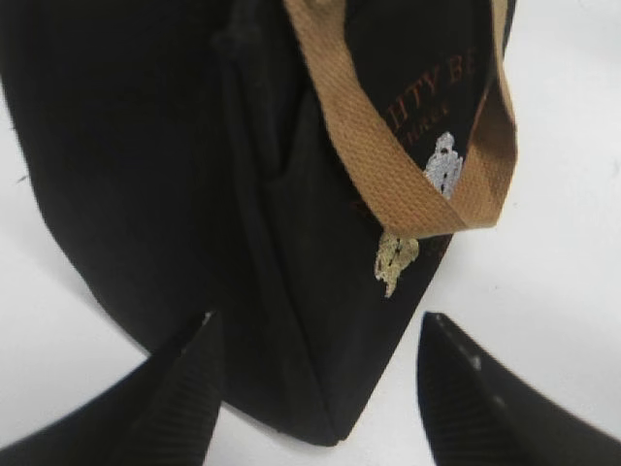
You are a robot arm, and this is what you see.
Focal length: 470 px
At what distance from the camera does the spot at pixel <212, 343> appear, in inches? 4.2 inches
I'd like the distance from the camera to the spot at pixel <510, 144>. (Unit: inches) 8.9 inches
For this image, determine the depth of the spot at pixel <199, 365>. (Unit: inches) 3.9 inches
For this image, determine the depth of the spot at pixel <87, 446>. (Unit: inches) 2.6 inches
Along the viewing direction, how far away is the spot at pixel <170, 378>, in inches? 3.3 inches
